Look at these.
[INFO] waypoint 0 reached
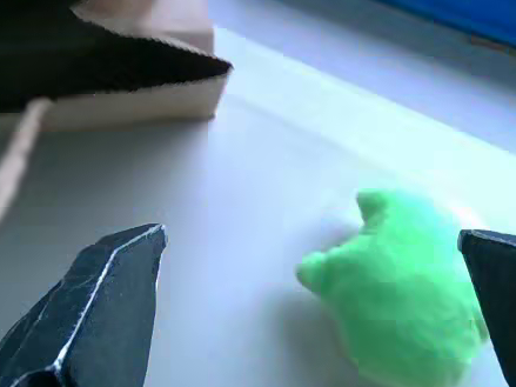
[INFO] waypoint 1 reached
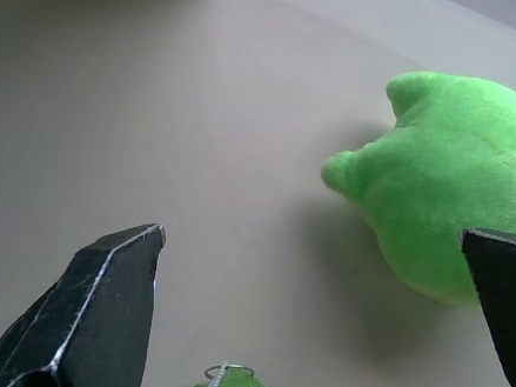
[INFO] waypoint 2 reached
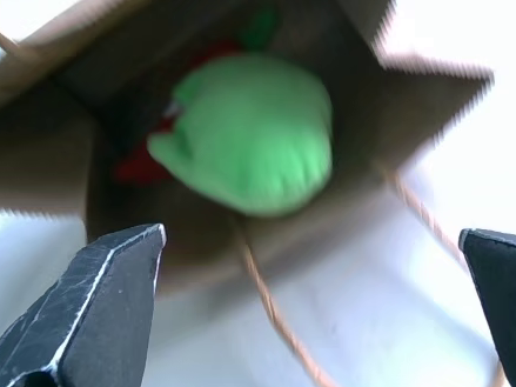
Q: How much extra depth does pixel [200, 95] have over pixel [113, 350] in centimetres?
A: About 12.5 centimeters
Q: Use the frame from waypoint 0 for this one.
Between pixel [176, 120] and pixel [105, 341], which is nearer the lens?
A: Pixel [105, 341]
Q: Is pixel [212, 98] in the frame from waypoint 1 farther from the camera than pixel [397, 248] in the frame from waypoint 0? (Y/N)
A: Y
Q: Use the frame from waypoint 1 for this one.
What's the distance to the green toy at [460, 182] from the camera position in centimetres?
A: About 16.4 centimeters
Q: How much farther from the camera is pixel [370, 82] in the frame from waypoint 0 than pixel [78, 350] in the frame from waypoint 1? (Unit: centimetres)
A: 23.0 centimeters
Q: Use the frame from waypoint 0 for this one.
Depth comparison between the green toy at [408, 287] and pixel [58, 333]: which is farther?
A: The green toy at [408, 287]
